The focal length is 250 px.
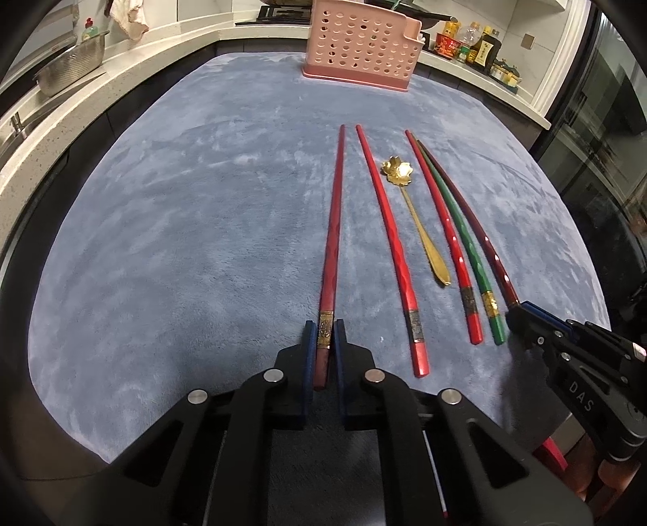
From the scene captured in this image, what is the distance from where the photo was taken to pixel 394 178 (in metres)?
0.197

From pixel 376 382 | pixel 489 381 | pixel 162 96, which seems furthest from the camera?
pixel 162 96

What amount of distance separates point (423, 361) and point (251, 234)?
0.130 metres

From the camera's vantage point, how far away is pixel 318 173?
19.1 centimetres

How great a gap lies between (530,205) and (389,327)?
0.919 ft

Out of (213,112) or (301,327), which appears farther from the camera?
(213,112)

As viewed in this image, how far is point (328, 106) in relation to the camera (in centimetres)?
26.1

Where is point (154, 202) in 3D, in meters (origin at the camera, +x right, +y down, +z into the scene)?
(-0.132, -0.047, 0.157)

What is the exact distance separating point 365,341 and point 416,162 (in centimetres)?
18.5

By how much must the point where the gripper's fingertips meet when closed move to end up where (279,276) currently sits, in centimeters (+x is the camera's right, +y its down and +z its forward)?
(-2.6, -2.7, 1.2)

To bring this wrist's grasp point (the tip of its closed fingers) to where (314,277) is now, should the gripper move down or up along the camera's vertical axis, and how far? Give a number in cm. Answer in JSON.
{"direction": "up", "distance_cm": 2.6}

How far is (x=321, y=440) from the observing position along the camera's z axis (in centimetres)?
10.1

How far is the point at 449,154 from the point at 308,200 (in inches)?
7.64

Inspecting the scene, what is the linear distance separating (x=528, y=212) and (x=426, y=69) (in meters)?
0.669

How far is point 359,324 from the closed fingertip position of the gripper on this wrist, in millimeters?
20

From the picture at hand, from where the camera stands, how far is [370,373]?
0.247ft

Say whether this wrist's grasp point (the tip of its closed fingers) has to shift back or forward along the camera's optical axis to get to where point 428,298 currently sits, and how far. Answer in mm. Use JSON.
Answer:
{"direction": "forward", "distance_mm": 19}

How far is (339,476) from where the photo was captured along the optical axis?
0.092 metres

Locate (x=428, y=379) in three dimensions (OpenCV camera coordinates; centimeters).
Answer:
(6.0, 6.7, 12.3)

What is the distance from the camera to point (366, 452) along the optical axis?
10.0 centimetres

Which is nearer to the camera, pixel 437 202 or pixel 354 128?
pixel 437 202

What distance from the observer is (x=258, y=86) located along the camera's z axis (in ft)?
0.912

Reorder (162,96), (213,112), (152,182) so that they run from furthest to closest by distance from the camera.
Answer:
(162,96), (213,112), (152,182)

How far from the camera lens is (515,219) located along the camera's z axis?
213 mm

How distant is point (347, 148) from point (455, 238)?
0.127 m

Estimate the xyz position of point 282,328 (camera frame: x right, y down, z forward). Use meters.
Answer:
(-0.022, 0.035, 0.128)
